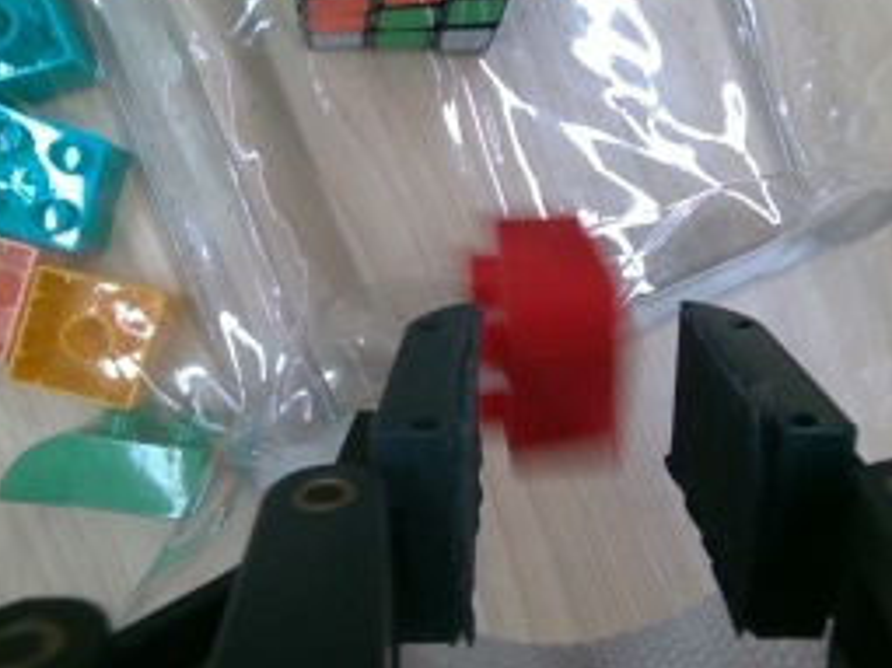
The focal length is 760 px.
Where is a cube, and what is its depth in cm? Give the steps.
Position in the image: (40, 169)
Edges: (24, 239), (60, 126)
Apparent span = √((60 − 24)² + (239 − 126)²) = 119 px
Physical span ≈ 3.1 cm
Distance from the camera = focal length × physical span ÷ apparent span = 760 × 3.1 ÷ 119 = 19.8 cm
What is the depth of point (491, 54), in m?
0.236
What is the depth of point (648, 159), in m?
0.246
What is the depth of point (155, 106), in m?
0.219
